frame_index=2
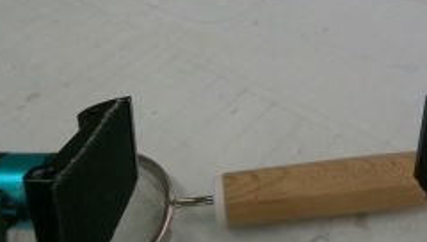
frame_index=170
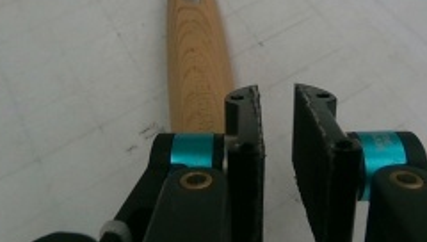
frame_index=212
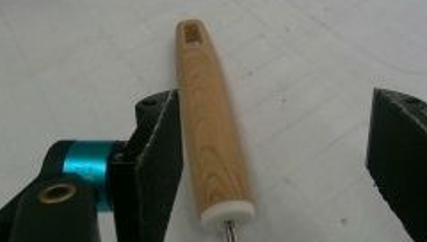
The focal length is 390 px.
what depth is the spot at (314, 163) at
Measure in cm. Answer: 16.6 centimeters
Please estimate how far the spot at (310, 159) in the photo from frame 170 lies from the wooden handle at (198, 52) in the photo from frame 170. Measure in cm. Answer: 6.5 centimeters
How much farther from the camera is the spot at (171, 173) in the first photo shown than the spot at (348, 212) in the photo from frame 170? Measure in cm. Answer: 10.6 centimeters
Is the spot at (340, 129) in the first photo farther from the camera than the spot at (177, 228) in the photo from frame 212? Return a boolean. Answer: True
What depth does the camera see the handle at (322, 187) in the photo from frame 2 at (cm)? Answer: 14.2 centimeters
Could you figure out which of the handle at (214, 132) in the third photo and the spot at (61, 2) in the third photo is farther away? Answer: The spot at (61, 2) in the third photo
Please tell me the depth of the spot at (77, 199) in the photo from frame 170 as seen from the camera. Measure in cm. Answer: 13.4 centimeters
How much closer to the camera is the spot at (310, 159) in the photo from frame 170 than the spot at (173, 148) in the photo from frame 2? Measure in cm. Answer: 10.5 centimeters
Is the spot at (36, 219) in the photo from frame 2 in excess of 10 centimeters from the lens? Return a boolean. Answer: False
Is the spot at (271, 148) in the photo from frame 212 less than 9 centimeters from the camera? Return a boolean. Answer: False
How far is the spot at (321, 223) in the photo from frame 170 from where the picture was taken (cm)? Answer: 8.0 centimeters
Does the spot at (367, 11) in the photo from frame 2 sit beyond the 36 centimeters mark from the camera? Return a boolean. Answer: False
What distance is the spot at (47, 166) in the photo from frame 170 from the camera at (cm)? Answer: 14.0 centimeters
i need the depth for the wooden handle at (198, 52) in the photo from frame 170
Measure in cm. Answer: 13.7 centimeters
